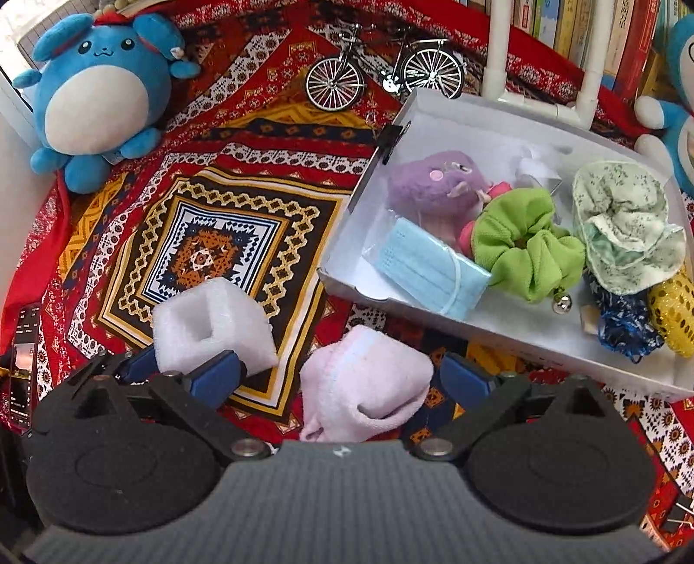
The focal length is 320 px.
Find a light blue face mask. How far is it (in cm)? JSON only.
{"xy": [429, 270], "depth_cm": 19.5}
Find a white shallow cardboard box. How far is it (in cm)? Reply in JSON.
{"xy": [434, 126], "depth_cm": 28.6}
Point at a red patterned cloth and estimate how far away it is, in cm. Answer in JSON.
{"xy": [243, 181], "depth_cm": 29.1}
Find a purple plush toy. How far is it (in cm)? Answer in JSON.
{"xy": [434, 186], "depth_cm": 19.6}
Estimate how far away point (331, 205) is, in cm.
26.2
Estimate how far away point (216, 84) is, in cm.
36.3
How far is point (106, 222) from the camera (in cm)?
31.3
